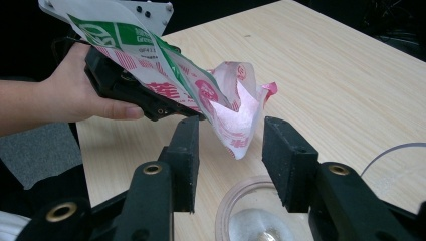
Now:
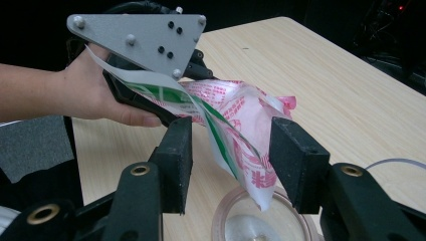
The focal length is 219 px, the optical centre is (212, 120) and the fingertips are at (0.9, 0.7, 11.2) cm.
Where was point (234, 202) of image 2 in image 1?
[239, 197]
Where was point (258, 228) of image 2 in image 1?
[268, 222]
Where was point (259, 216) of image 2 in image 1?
[268, 209]
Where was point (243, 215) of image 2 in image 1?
[251, 209]
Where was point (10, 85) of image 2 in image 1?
[0, 96]
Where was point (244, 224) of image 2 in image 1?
[253, 218]
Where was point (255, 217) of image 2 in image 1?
[264, 210]
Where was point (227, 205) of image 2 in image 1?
[231, 200]
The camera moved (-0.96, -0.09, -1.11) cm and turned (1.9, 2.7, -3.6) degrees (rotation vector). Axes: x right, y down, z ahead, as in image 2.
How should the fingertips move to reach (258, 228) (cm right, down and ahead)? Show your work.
Same point in image 1: (268, 222)
Lens distortion: small
With the camera's turn undone = (268, 222) rotated by (-1.9, -2.7, 3.6) degrees = (251, 233)
Shift in x = 251 - 258 = -7 px, too small to triangulate
Estimated depth ~ 17.8 cm
Right of the camera = (x - centre x) * depth / focal length = (258 - 212) * 17.8 / 219 = 3.7 cm
Down from the camera = (y - centre y) * depth / focal length = (228 - 120) * 17.8 / 219 = 8.8 cm
From the fingertips = (right, down, depth) - fingertips = (3.7, 8.8, 17.8) - (0.9, 0.7, 11.2) = (2.8, 8.1, 6.6) cm
Would closing now pinch that exact spot? no
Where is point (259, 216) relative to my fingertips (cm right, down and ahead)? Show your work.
Same point in image 1: (268, 209)
Lens distortion: small
With the camera's turn undone = (268, 209) rotated by (-1.9, -2.7, 3.6) degrees = (252, 220)
Shift in x = 252 - 259 = -7 px, too small to triangulate
Estimated depth ~ 18.2 cm
Right of the camera = (x - centre x) * depth / focal length = (259 - 212) * 18.2 / 219 = 3.9 cm
Down from the camera = (y - centre y) * depth / focal length = (216 - 120) * 18.2 / 219 = 8.0 cm
From the fingertips = (right, down, depth) - fingertips = (3.9, 8.0, 18.2) - (0.9, 0.7, 11.2) = (3.0, 7.3, 7.0) cm
Would closing now pinch that exact spot? no
